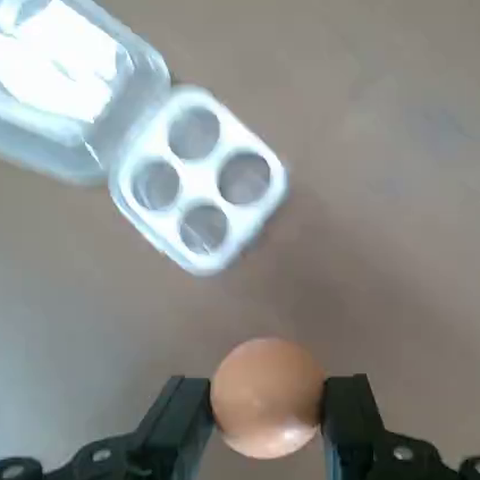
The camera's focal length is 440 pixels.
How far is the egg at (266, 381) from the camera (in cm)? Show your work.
Actual size ≈ 3.5 cm
Endpoints: (258, 459), (272, 337)
Size in pixels = √((272 − 258)² + (459 − 337)²) = 123 px
Distance = focal length × actual size ÷ size in pixels = 440 × 3.5 ÷ 123 = 12.5 cm
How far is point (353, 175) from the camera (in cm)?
32.0
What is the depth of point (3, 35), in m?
0.228
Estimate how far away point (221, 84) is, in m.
0.322
